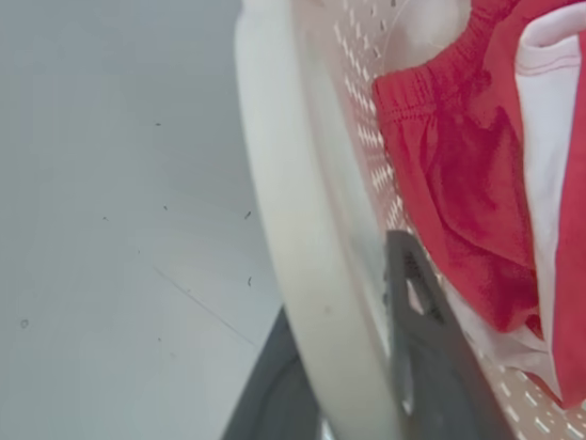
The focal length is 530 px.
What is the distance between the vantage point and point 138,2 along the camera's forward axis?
0.223 m

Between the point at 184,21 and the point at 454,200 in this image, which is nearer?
the point at 454,200

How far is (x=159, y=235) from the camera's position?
235 millimetres

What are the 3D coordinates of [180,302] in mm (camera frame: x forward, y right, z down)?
(238, -47, 35)

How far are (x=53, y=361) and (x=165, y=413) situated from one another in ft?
0.177

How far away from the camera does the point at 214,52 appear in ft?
0.727

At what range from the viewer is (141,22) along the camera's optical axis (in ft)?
0.736

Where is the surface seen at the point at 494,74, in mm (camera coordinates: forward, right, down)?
(153, 63, -46)

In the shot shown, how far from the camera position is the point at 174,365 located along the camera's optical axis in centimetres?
24.2

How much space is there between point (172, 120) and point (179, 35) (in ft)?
0.117

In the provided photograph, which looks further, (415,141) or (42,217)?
(42,217)

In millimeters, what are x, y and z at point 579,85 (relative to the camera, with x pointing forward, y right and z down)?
(131, 79, -37)

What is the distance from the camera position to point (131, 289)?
9.45 inches

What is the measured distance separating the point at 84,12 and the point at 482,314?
0.201 metres

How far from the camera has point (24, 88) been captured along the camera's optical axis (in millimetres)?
235

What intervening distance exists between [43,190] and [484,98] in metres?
0.187

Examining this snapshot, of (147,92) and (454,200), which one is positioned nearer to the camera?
(454,200)

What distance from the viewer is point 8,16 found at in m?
0.232

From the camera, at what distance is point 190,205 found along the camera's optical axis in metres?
0.232

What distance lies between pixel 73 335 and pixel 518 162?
0.655 feet

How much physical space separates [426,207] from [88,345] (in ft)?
0.535
